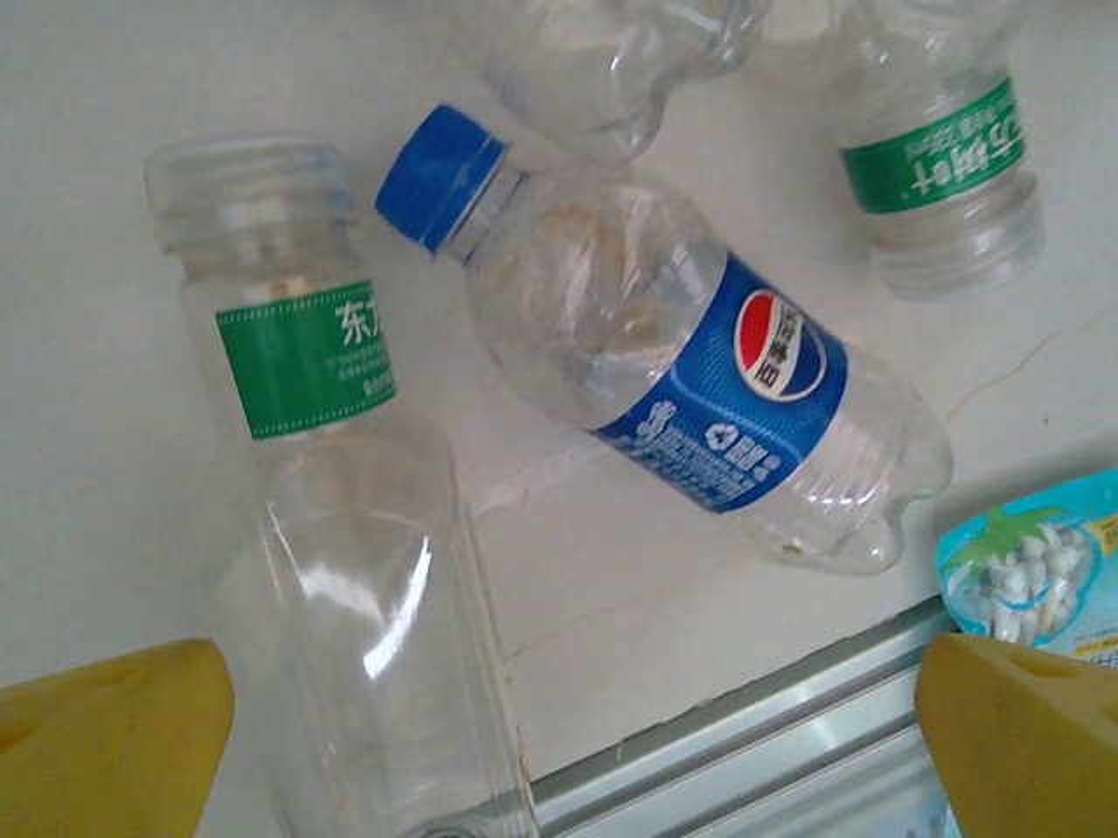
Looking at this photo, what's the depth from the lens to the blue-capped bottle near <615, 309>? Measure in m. Looks like 0.147 metres.
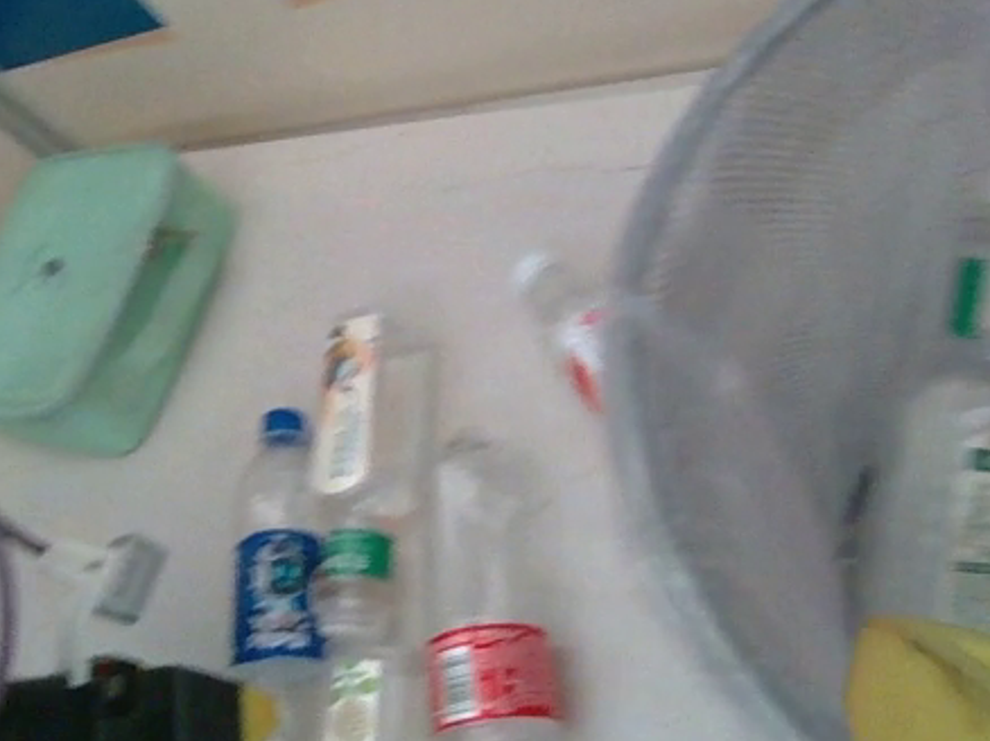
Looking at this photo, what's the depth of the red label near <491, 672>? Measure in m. Looks like 0.428 metres.
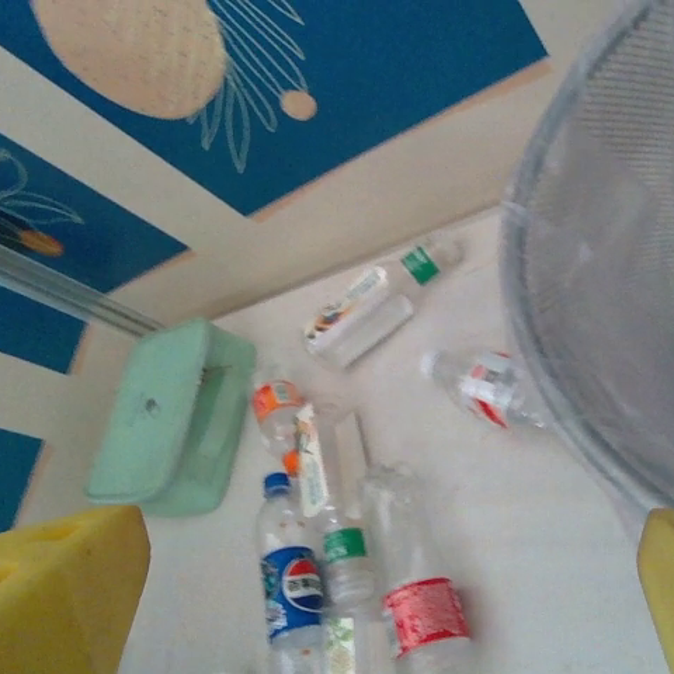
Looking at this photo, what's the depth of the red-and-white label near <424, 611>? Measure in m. Looks like 0.417 metres.
